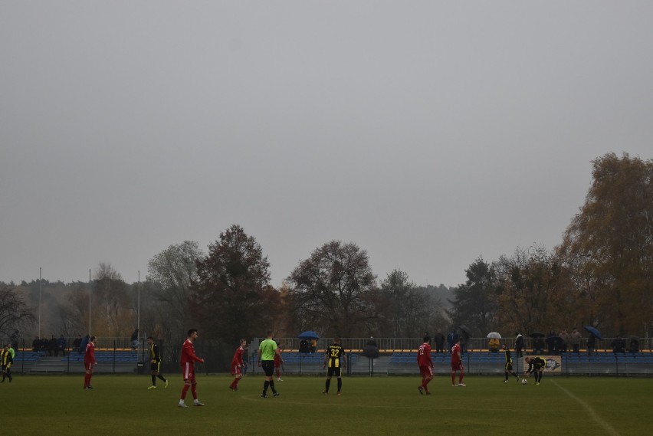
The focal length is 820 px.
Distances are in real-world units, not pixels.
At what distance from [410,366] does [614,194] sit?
28.5m

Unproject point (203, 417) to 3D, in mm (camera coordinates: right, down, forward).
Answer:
(-2894, 4707, 19312)

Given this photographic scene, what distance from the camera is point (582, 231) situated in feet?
249

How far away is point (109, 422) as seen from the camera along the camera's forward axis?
1802cm

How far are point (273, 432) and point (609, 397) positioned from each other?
15.9m

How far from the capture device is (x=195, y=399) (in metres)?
23.5

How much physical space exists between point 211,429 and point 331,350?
519 inches

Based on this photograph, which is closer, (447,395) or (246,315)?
(447,395)

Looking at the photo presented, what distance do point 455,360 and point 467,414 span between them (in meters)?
15.3

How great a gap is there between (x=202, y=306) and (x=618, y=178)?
131ft

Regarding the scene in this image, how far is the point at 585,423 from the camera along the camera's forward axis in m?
17.7

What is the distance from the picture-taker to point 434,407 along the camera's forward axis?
2291cm

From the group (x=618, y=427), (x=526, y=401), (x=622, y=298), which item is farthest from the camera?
(x=622, y=298)

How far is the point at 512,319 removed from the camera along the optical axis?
254 ft

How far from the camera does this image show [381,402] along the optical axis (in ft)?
82.3

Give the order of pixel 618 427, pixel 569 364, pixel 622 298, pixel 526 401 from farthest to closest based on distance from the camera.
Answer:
pixel 622 298 → pixel 569 364 → pixel 526 401 → pixel 618 427

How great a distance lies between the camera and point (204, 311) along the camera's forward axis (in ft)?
256

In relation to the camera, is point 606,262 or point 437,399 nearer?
point 437,399

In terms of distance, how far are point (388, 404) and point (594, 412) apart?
592cm

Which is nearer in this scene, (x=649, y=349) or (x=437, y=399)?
(x=437, y=399)

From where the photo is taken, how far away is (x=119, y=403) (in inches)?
968

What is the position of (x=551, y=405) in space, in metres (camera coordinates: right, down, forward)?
(6.41, 5.35, 23.39)

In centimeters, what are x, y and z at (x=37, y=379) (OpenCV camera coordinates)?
(-1643, 919, 4662)
